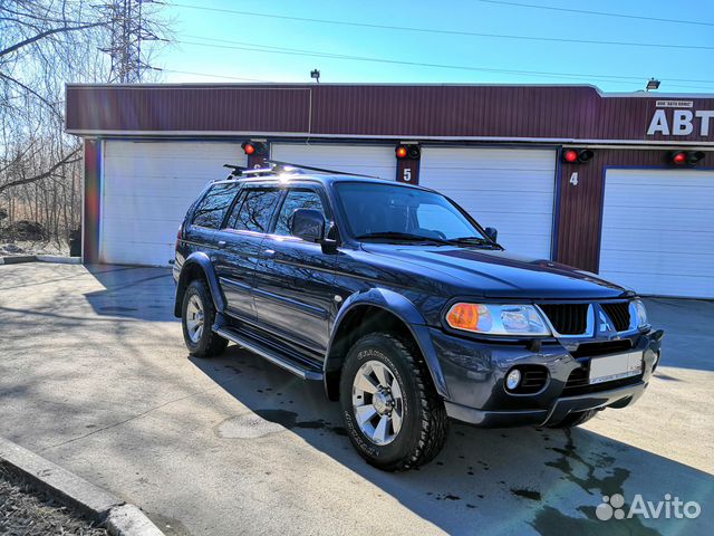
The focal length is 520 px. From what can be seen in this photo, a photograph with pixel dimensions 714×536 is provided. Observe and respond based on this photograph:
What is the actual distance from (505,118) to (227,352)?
8923 mm

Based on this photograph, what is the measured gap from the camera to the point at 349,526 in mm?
2662

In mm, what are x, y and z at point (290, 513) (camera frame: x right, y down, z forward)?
(-351, 1296, 2762)

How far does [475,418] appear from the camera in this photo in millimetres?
2709

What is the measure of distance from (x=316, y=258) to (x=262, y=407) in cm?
137

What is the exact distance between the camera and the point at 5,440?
130 inches

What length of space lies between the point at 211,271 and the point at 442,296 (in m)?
3.23

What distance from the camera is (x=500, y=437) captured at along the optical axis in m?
3.89

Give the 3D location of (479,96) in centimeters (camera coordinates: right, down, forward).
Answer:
(282, -395, 1204)

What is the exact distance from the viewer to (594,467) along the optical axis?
344 cm

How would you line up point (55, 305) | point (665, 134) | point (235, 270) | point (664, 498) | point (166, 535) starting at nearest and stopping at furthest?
point (166, 535) < point (664, 498) < point (235, 270) < point (55, 305) < point (665, 134)

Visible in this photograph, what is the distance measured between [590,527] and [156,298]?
8245 millimetres

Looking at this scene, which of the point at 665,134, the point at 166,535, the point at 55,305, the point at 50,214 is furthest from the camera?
the point at 50,214

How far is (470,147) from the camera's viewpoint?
12492 mm

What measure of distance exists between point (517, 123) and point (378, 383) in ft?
33.4

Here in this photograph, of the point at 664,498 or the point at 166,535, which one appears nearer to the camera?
the point at 166,535

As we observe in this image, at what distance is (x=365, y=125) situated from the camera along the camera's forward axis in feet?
41.0

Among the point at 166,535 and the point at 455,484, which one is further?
the point at 455,484

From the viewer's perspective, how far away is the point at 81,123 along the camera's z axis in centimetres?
1391

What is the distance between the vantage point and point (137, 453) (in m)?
3.34

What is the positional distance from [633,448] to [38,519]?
12.3 ft

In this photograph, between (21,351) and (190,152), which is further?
(190,152)

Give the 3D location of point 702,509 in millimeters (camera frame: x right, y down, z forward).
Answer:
(1960, 1371, 2961)
